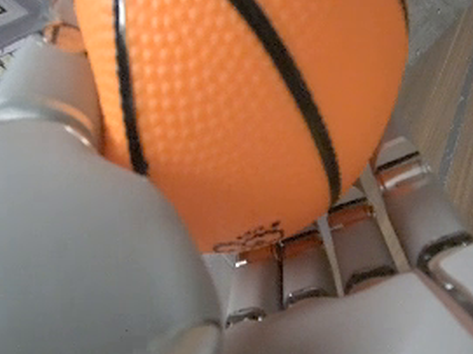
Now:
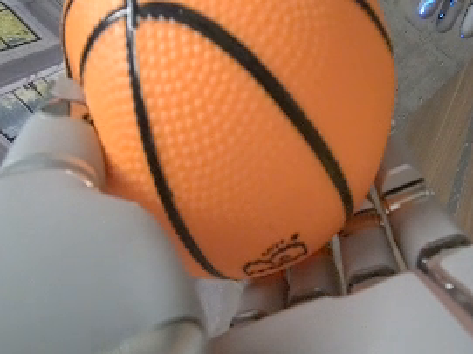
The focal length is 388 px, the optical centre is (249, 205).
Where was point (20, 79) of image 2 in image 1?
out of view
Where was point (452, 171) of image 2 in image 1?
[447, 129]
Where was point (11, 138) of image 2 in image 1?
out of view
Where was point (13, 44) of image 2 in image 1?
out of view
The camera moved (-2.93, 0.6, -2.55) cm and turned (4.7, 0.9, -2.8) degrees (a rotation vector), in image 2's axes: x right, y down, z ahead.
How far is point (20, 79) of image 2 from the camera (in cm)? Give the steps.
Same point in image 1: out of view, so can't triangulate
Depth by eye ~ 58.9 cm
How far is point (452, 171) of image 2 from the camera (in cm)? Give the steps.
Same point in image 1: (447, 129)
Lens distortion: small, but non-square pixels can throw off triangulation
Depth by eye ~ 50.3 cm
